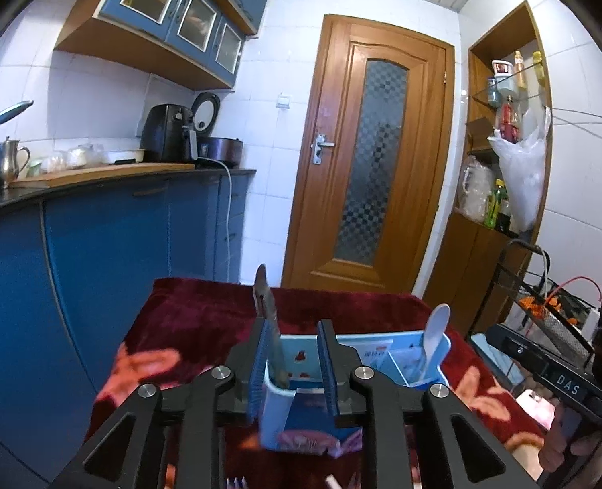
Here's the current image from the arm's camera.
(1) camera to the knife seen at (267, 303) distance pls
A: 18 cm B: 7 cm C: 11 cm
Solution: A
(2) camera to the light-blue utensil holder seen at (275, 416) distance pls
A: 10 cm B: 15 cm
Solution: B
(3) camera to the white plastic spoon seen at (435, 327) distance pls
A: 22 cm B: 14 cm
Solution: A
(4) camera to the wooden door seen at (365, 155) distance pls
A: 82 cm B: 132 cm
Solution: B
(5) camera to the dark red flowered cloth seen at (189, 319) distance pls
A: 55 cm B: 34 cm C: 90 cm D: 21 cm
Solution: B
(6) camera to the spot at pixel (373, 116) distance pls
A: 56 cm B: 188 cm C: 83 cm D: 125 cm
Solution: D
